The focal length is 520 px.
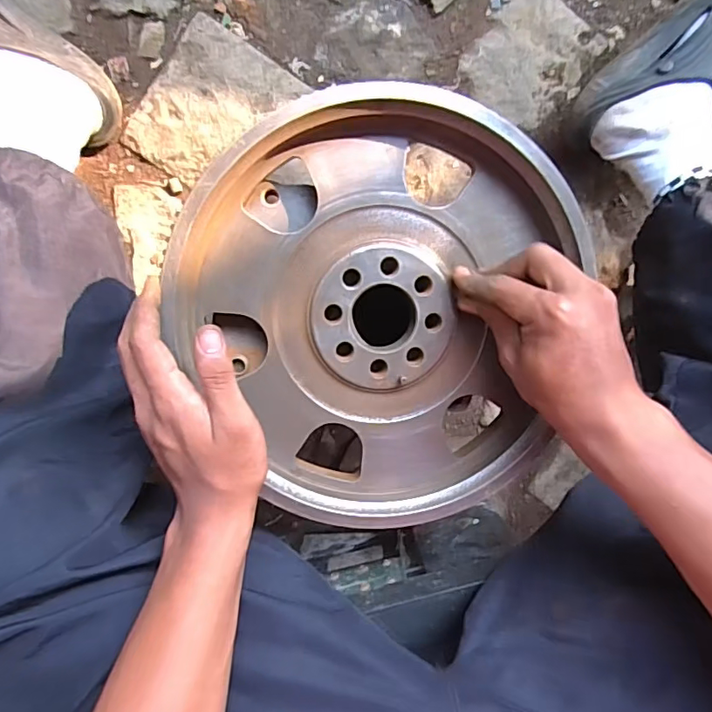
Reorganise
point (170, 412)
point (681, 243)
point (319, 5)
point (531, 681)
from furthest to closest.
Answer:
point (319, 5)
point (681, 243)
point (531, 681)
point (170, 412)

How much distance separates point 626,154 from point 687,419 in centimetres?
32.1

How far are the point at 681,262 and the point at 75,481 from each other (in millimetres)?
575

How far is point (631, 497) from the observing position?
0.32 m

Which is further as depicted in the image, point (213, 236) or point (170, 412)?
point (213, 236)

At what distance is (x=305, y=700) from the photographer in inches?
13.79

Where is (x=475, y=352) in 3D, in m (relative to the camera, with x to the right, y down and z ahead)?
(0.094, -0.002, 0.412)

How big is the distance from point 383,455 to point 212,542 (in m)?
0.15

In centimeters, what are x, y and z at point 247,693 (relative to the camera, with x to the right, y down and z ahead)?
(-7.1, 22.0, 34.2)

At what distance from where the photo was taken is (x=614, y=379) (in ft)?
1.07

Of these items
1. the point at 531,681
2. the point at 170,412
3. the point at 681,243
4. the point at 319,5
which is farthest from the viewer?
the point at 319,5

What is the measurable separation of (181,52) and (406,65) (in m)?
0.27

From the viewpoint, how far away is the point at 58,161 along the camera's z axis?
1.806 ft

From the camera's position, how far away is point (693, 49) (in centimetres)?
56.2

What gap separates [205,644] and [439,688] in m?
0.17

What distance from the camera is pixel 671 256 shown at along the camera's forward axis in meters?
0.52

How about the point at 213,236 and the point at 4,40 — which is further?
the point at 4,40

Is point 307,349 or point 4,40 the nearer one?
point 307,349

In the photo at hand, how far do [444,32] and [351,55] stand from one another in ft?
0.40

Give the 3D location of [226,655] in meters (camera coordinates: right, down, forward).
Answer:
(-0.081, 0.187, 0.327)

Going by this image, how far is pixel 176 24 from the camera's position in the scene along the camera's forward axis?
61.4 cm

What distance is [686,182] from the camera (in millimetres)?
543

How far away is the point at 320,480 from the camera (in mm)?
418
